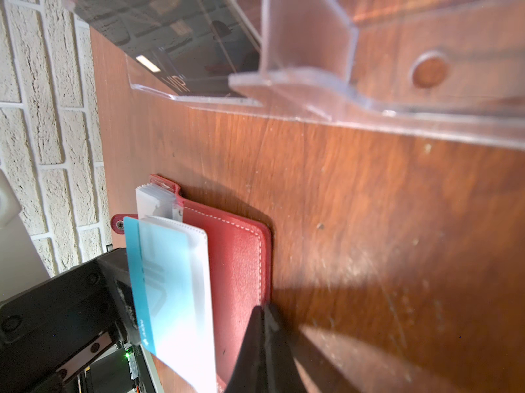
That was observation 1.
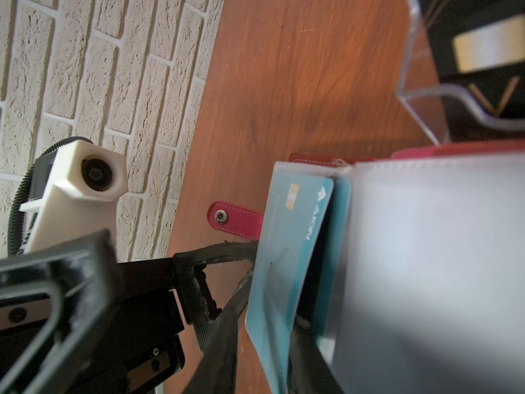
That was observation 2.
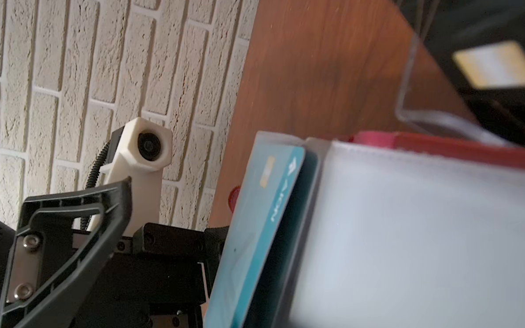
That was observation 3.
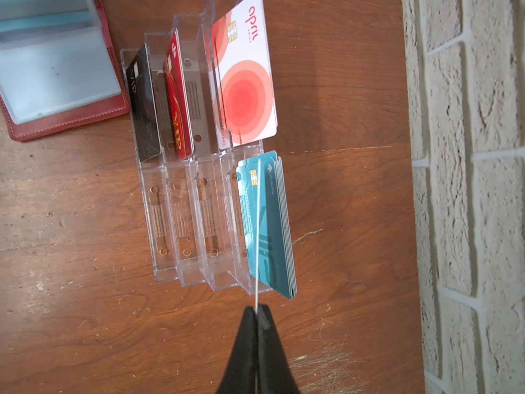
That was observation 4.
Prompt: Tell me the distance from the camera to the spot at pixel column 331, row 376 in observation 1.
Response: The depth of the spot at pixel column 331, row 376 in observation 1 is 7.8 centimeters.

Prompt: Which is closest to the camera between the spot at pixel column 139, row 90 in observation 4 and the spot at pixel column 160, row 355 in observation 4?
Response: Checking the spot at pixel column 139, row 90 in observation 4 against the spot at pixel column 160, row 355 in observation 4, the one with less depth is the spot at pixel column 139, row 90 in observation 4.

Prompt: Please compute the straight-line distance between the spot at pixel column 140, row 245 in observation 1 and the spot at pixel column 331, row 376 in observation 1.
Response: Measured in 3D, the distance from the spot at pixel column 140, row 245 in observation 1 to the spot at pixel column 331, row 376 in observation 1 is 11.8 centimeters.

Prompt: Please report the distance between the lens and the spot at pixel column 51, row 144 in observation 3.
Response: The camera is separated from the spot at pixel column 51, row 144 in observation 3 by 48.8 centimeters.

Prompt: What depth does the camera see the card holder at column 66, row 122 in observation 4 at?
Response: The distance from the camera to the card holder at column 66, row 122 in observation 4 is 19.6 centimeters.

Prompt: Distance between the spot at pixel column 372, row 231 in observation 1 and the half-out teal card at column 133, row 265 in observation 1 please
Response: Going straight from the spot at pixel column 372, row 231 in observation 1 to the half-out teal card at column 133, row 265 in observation 1 covers 14.4 centimeters.

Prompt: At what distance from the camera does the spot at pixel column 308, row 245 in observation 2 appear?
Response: The picture puts the spot at pixel column 308, row 245 in observation 2 at a depth of 7.6 centimeters.

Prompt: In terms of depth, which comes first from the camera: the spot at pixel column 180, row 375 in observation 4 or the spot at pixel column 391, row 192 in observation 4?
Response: Checking the spot at pixel column 180, row 375 in observation 4 against the spot at pixel column 391, row 192 in observation 4, the one with less depth is the spot at pixel column 180, row 375 in observation 4.

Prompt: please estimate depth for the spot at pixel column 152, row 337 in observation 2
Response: The camera depth at the spot at pixel column 152, row 337 in observation 2 is 13.4 centimeters.

